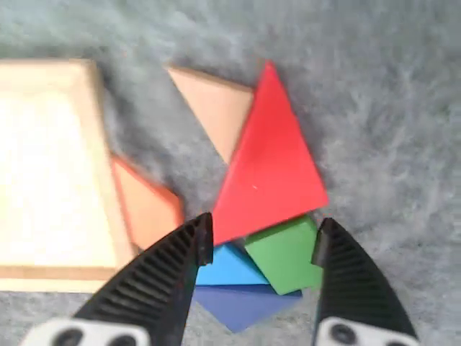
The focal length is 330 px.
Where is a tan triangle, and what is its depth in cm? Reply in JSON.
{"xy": [220, 102], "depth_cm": 12.9}
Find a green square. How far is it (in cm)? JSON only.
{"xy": [281, 249], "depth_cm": 16.4}
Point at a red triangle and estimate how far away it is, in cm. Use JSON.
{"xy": [272, 184], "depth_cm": 14.6}
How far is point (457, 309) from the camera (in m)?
0.19
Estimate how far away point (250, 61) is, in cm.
12.9
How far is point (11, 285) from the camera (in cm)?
18.5
